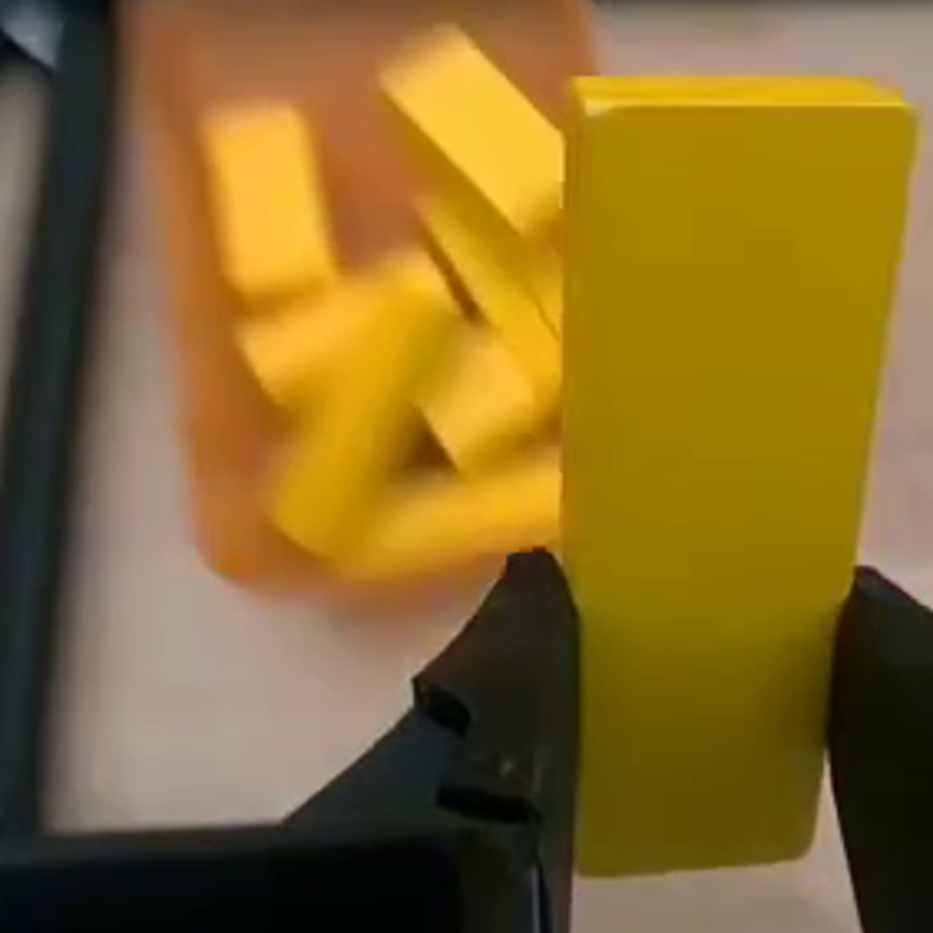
**teleop here, will the yellow block at pixel (736, 196) fit between the pads at 0.49 in open? Answer yes or no.**
no

